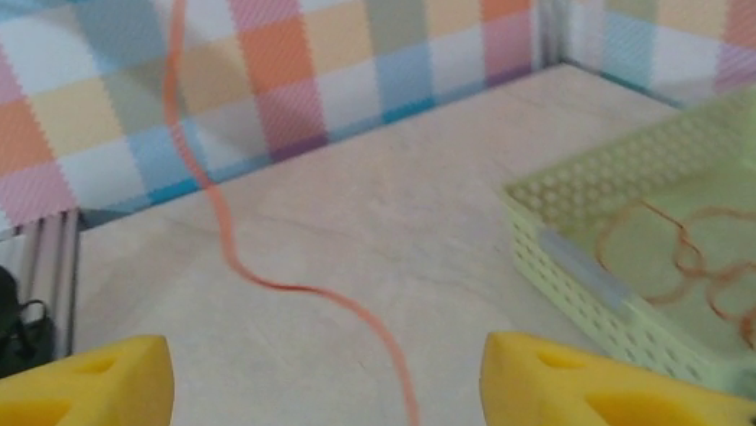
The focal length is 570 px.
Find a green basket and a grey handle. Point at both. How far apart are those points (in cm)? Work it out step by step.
Green basket: at (716, 153), depth ≈ 52.8 cm
Grey handle: at (609, 290), depth ≈ 34.8 cm
Gap across the image ≈ 21.2 cm
Depth gap = 52.8 − 34.8 = 18.0 cm
Straight-line distance = √(gap across the image² + depth gap²) = √(21.2² + 18.0²) = 27.8 cm
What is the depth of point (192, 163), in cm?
76.5
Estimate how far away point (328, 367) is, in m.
0.441
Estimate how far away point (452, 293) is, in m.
0.482
